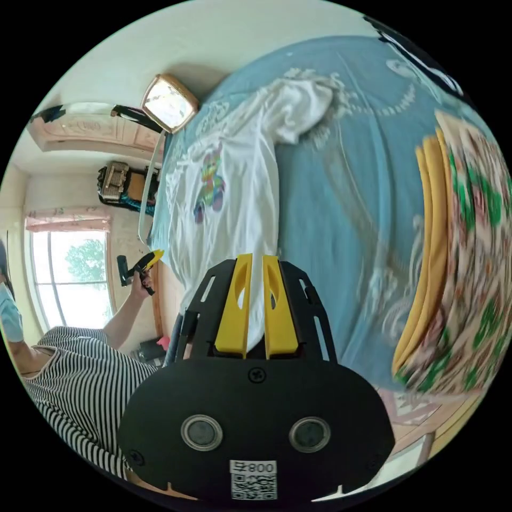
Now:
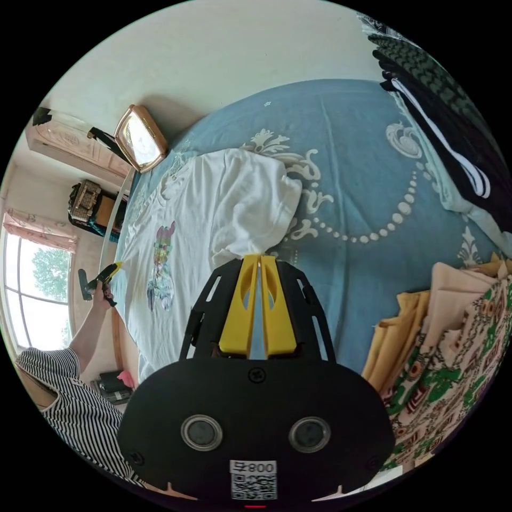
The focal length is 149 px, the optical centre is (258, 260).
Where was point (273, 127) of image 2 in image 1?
[300, 66]
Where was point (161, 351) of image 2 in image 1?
[207, 261]
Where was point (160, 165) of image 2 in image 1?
[193, 119]
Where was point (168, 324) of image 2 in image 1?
[217, 226]
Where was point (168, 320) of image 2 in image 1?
[218, 223]
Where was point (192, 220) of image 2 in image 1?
[241, 133]
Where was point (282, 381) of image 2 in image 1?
on the gripper
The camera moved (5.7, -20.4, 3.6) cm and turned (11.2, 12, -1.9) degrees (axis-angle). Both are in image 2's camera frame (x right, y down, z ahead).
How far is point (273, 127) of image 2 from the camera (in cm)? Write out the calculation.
Match in image 1: (300, 66)
Lens distortion: too large to triangulate
Estimated depth ~ 29.5 cm
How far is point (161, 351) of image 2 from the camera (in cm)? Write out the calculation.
Match in image 1: (207, 261)
Lens distortion: too large to triangulate
Estimated depth ~ 35.5 cm
